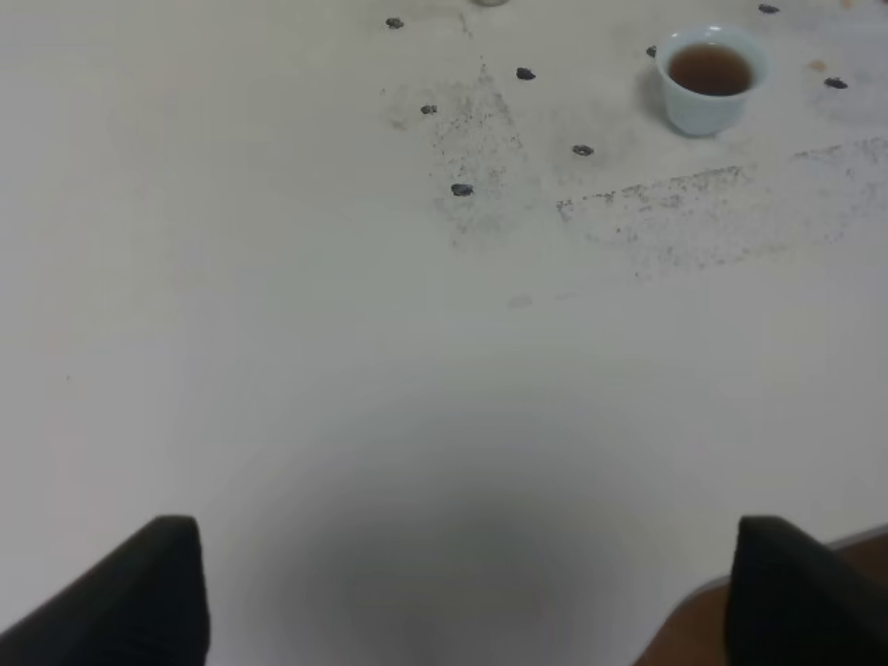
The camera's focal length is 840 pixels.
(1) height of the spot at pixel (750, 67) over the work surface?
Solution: Its height is 3 cm.
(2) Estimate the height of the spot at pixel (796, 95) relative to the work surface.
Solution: It's 0 cm up.
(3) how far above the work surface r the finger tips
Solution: The tips are 20 cm up.
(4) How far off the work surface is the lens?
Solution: It's 32 cm up.
